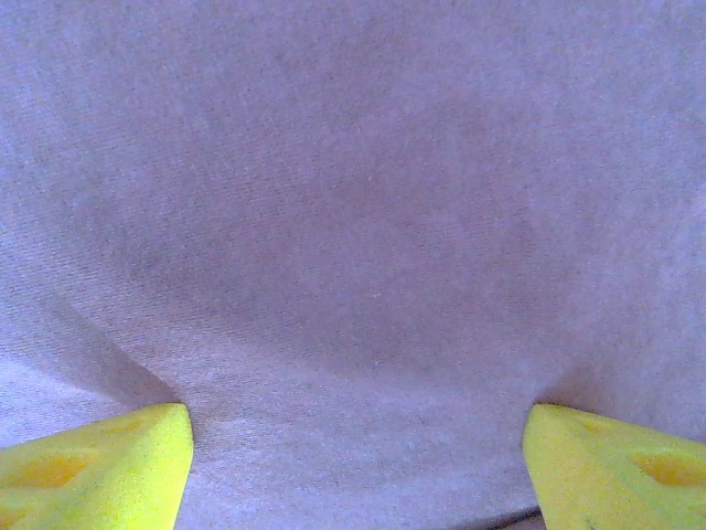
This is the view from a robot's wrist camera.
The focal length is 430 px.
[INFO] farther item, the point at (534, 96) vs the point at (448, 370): point at (448, 370)
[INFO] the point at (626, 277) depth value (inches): 3.0
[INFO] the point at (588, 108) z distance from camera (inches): 2.6
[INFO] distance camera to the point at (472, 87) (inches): 2.5
